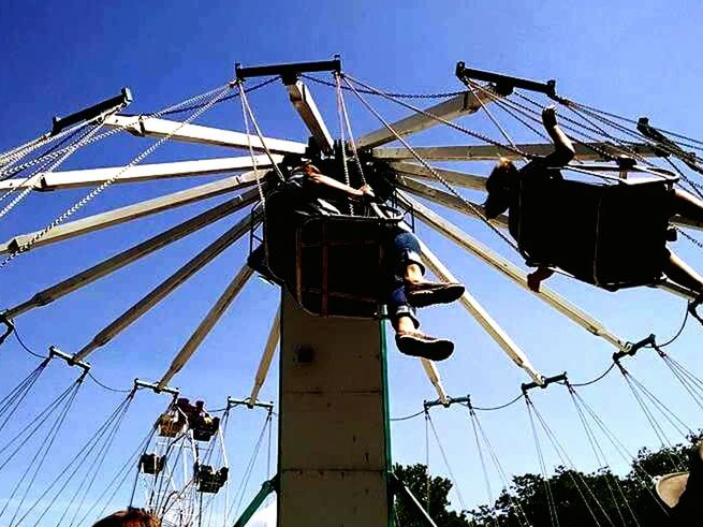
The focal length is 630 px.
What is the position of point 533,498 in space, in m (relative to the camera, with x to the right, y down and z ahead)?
(13.48, 17.48, 48.14)

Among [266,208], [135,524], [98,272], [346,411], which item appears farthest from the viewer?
[98,272]

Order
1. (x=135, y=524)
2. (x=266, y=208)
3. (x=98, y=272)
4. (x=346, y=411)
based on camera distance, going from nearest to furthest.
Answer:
1. (x=135, y=524)
2. (x=266, y=208)
3. (x=346, y=411)
4. (x=98, y=272)

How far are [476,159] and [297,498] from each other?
5942 mm

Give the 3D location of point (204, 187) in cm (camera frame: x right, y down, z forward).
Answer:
(-255, -133, 1073)

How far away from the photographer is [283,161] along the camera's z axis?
11024mm

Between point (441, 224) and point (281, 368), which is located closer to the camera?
point (281, 368)

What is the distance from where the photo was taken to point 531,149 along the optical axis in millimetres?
9725

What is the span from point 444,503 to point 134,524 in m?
52.9

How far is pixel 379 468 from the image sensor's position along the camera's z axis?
8877 mm

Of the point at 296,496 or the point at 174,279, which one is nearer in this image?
the point at 296,496

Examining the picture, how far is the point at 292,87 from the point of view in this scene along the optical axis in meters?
9.72

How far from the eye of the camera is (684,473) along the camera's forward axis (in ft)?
11.2

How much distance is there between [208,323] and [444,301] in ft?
25.5

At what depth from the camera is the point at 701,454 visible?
3.02m

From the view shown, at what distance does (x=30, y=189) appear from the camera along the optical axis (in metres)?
8.27

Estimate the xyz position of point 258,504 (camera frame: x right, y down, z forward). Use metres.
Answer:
(-1.39, 3.60, 9.27)

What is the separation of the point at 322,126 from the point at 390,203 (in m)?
1.94

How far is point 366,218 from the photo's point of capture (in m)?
7.16

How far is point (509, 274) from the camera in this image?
1169 centimetres

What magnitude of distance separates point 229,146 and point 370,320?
379 centimetres

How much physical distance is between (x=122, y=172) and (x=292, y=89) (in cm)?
290
